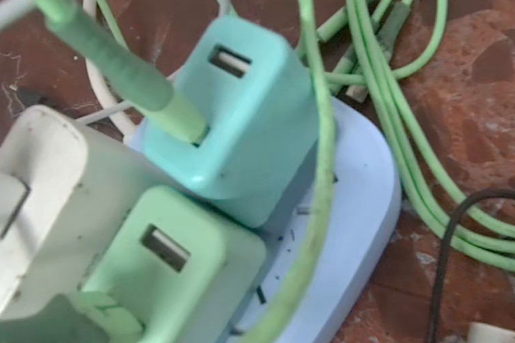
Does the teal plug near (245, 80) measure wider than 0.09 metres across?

No.

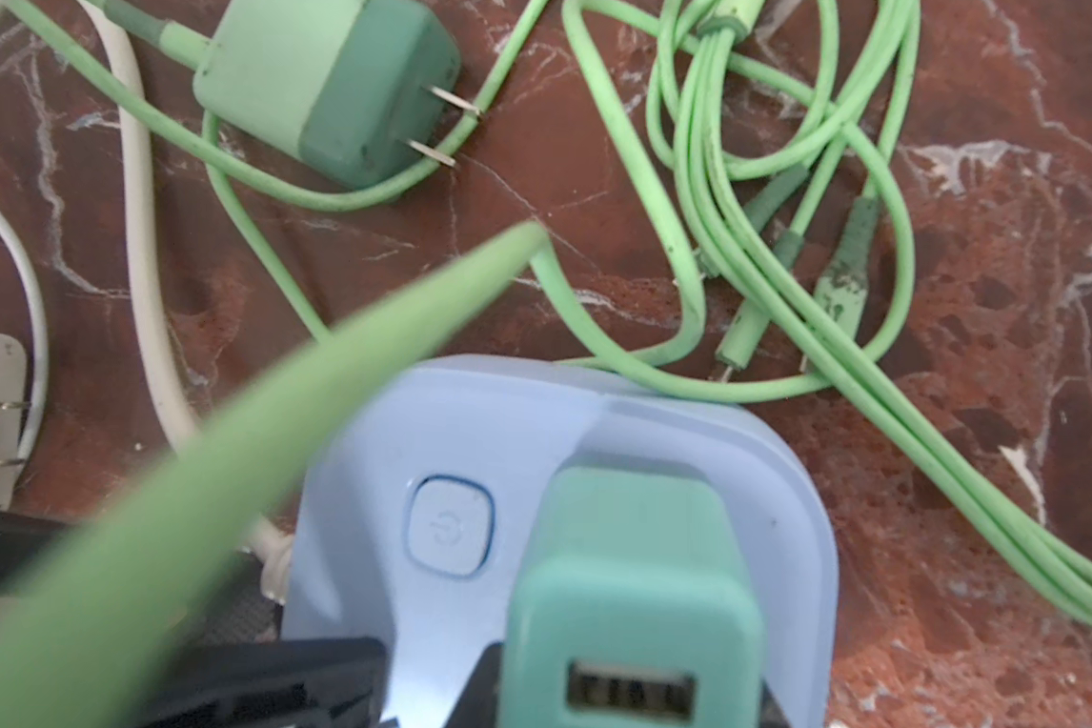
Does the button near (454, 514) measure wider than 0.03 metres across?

No.

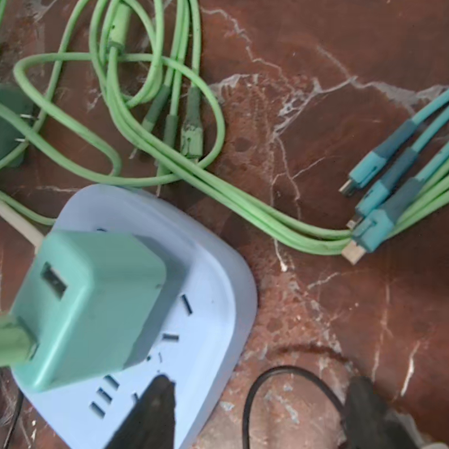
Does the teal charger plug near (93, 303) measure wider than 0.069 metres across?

No.

